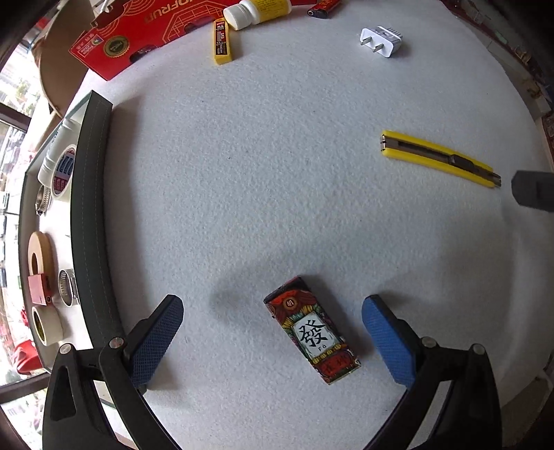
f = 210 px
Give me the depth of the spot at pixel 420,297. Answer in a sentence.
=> In camera coordinates, the spot at pixel 420,297 has a depth of 11.3 cm.
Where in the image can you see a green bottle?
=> This photo doesn't show any green bottle.
